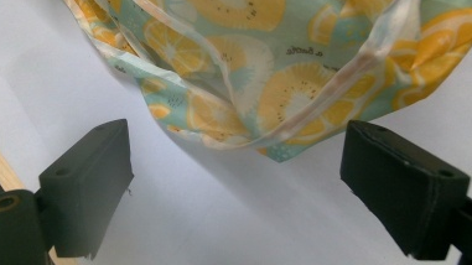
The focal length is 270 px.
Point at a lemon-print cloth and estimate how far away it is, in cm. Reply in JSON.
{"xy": [266, 52], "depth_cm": 12.3}
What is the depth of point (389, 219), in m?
0.07
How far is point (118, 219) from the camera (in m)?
0.18
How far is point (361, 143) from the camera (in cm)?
8.3
